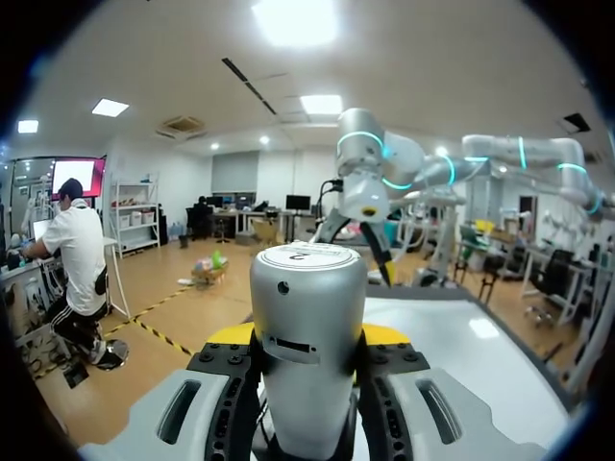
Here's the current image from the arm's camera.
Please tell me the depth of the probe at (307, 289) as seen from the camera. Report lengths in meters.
0.067 meters
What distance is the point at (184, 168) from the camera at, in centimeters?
446.2 centimeters
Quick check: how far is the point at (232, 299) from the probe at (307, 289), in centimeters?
221.6 centimeters
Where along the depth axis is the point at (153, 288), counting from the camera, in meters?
1.874 meters
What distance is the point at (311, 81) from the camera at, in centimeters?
205.1 centimeters
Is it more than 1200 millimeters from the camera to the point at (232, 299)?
yes
